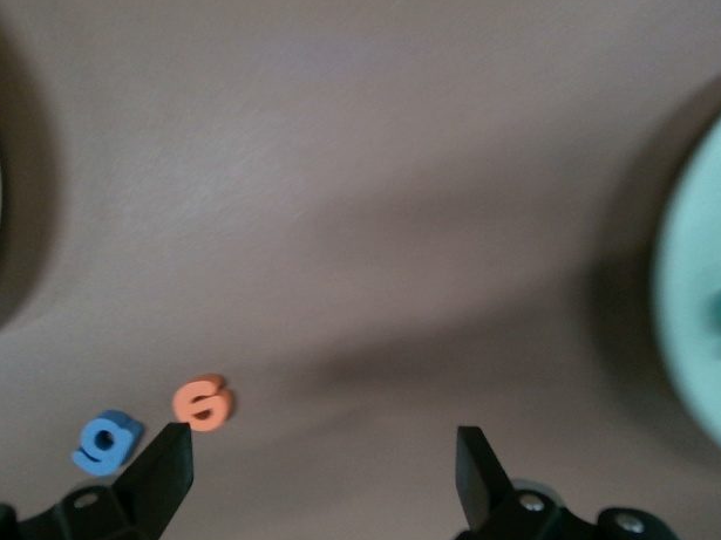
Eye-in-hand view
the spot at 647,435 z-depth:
21 cm.
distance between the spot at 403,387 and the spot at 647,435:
12 cm.
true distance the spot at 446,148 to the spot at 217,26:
11 cm.
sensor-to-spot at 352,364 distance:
22 cm.
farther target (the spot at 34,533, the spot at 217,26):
The spot at 217,26.
